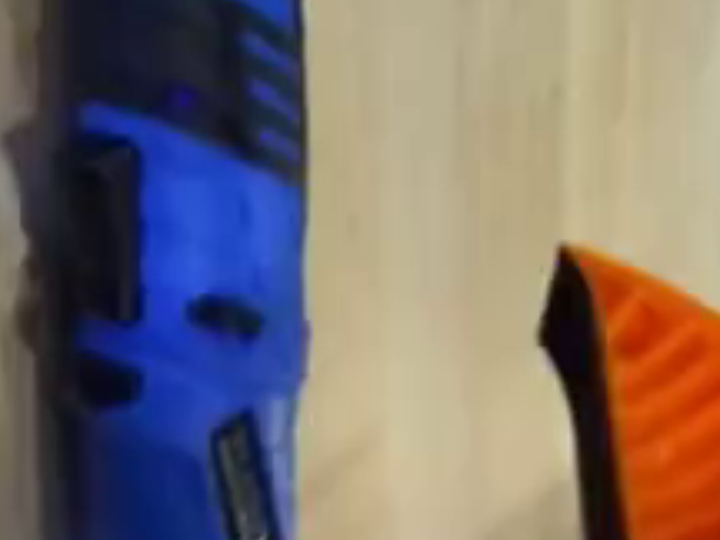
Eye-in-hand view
**I want to know how far the spot at pixel (5,358) is from the camera.
Options: 97 mm | 232 mm | 359 mm | 150 mm**
232 mm

**The screwdriver at pixel (175,195) — depth?
Options: 98 mm | 203 mm**
203 mm

**Does the spot at pixel (461,168) lie farther from the camera than the spot at pixel (225,25)?
Options: No | Yes**
Yes

**Report the depth value at the spot at pixel (578,125).
Options: 177 mm | 845 mm | 81 mm | 386 mm**
386 mm

**What is the distance between the screwdriver at pixel (175,195) and the spot at pixel (461,168), measured point to point?
Options: 230 mm | 99 mm | 351 mm | 151 mm**
151 mm

**Estimate depth: the spot at pixel (555,211).
Options: 206 mm | 747 mm | 392 mm**
392 mm

**which is nearer, the spot at pixel (498,81) or the spot at pixel (251,15)
Options: the spot at pixel (251,15) | the spot at pixel (498,81)**
the spot at pixel (251,15)

**How far apart, point to point, are the spot at pixel (225,25) and the spot at pixel (578,125)?
Options: 739 mm | 208 mm | 111 mm | 393 mm**
208 mm

